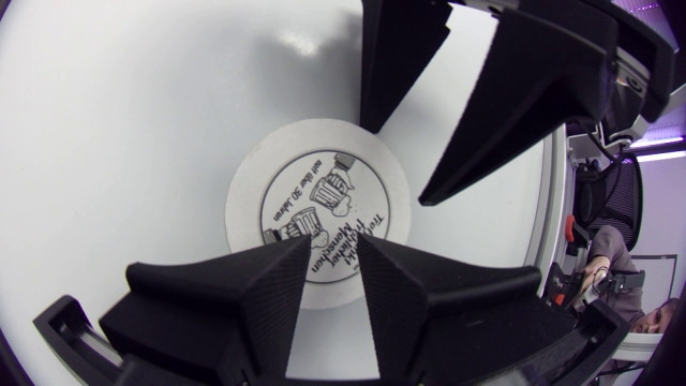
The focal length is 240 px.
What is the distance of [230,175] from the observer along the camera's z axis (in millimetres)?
112

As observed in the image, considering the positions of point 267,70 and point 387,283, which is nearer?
point 387,283

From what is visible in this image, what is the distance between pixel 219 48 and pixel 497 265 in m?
0.288

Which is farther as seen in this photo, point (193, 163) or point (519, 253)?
point (519, 253)

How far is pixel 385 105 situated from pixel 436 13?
6.1 cm

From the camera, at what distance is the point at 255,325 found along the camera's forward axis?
0.046 m

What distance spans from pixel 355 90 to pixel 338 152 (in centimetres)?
4.1

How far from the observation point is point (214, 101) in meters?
0.111

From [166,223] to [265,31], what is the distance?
119mm

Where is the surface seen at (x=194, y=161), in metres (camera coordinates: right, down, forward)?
(-0.067, -0.006, 0.106)

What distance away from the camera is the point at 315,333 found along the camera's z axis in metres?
0.120

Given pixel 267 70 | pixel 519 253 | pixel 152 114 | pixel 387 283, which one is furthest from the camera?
pixel 519 253

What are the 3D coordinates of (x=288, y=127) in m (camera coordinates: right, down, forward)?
(-0.022, -0.025, 0.124)

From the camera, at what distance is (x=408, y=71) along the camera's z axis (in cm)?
12.0

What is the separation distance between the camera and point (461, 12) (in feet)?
0.660

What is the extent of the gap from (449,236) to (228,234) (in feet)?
0.484

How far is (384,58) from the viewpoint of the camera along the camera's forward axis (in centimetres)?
11.1

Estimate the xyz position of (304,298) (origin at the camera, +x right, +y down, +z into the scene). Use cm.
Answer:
(-1.4, 6.7, 12.0)

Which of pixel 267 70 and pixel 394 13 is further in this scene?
pixel 267 70

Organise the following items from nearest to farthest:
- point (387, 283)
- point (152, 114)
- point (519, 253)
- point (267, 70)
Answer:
1. point (387, 283)
2. point (152, 114)
3. point (267, 70)
4. point (519, 253)

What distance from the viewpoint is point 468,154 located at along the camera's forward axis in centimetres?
6.8

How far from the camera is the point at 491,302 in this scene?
3.5 centimetres

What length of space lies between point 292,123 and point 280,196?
3.8 centimetres
